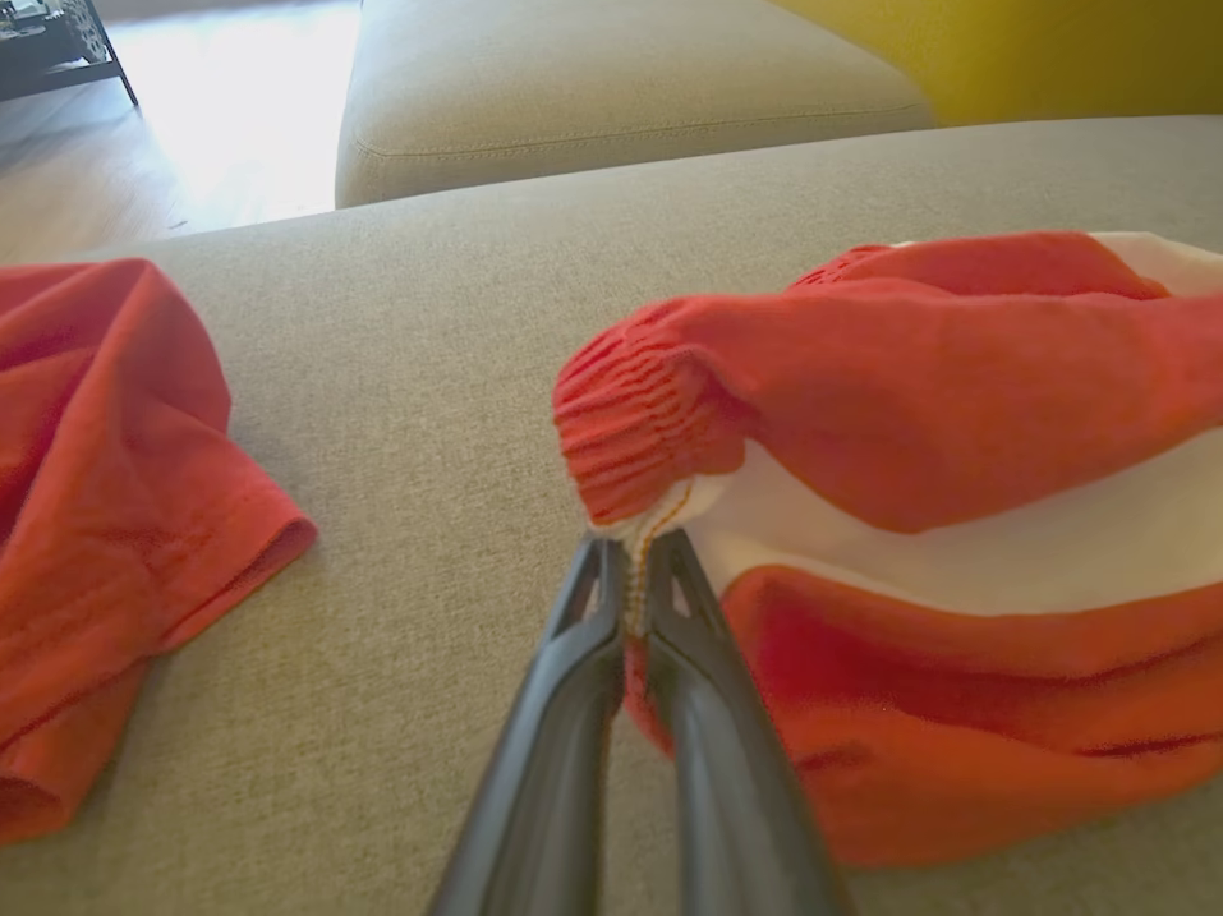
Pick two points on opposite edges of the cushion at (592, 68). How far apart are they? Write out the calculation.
Physical span ≈ 51.3 cm
Edges: (347, 102), (836, 36)
Span in pixels = √((836 − 347)² + (102 − 36)²) = 493 px
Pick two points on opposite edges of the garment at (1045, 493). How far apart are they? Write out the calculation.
Physical span ≈ 13.3 cm
Edges: (976, 239), (1131, 804)
Span in pixels = √((1131 − 976)² + (804 − 239)²) = 586 px
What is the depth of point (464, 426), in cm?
18.8
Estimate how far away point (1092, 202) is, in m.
0.287
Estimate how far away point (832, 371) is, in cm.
10.0
